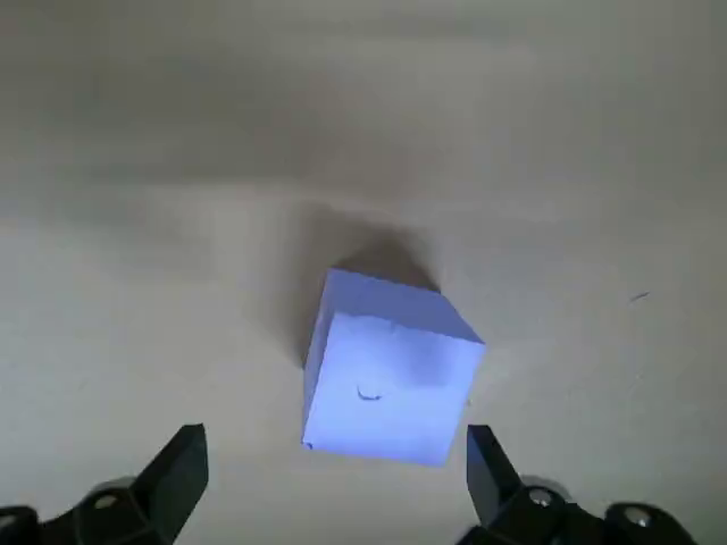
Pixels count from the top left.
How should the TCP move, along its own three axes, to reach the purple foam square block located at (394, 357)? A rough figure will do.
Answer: Move the gripper 2 centimetres to the right, 2 centimetres up and 1 centimetre forward.
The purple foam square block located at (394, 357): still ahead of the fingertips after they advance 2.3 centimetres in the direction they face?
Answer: nope
